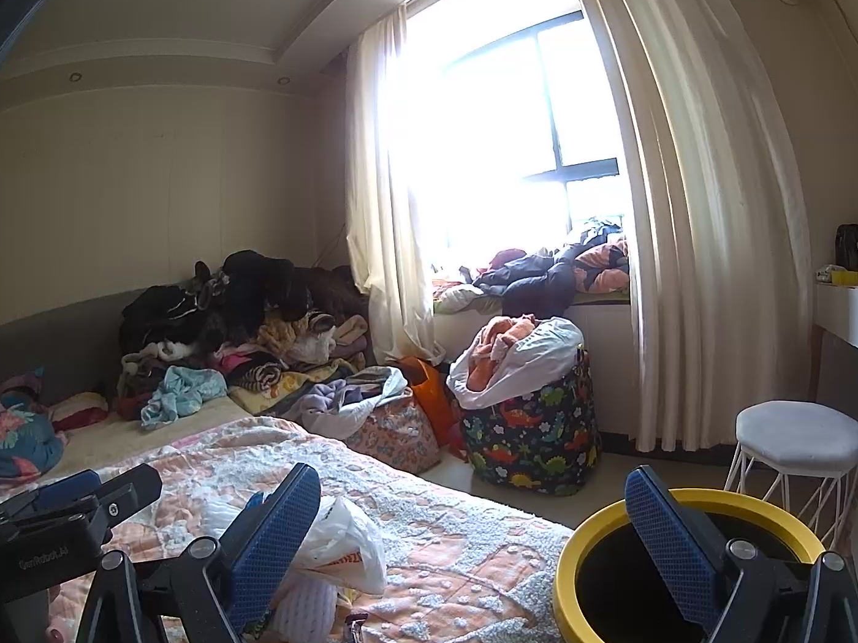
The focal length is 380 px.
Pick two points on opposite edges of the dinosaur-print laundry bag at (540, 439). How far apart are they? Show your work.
Actual size ~ 51.4 cm
Opposite edges: (476, 474), (594, 412)
Apparent size = sqrt((594 - 476)**2 + (474 - 412)**2) = 133 px
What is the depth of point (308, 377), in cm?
173.9
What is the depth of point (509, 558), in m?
0.35
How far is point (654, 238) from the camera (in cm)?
110.0
